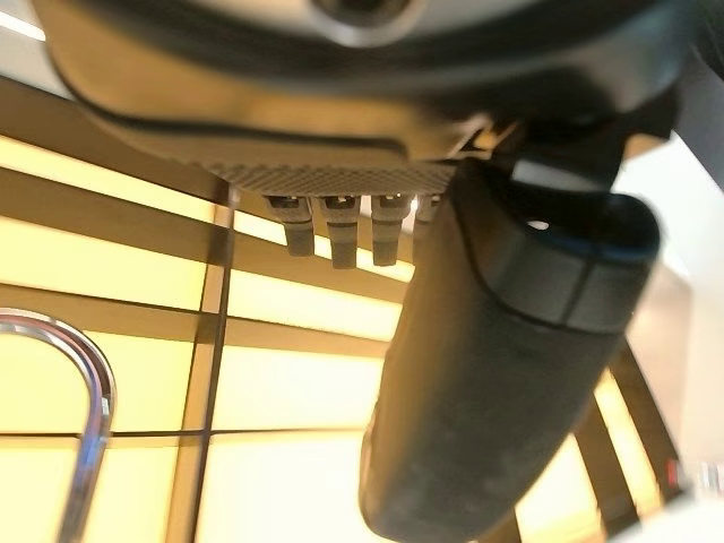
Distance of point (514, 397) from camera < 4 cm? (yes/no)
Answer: No.
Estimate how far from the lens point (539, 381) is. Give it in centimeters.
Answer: 6.2 cm.
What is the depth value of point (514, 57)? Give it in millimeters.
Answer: 42 mm.
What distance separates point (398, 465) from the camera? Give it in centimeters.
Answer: 8.9 cm.
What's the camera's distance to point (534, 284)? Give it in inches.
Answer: 2.0 in.
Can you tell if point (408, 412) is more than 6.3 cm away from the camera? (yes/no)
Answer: Yes.
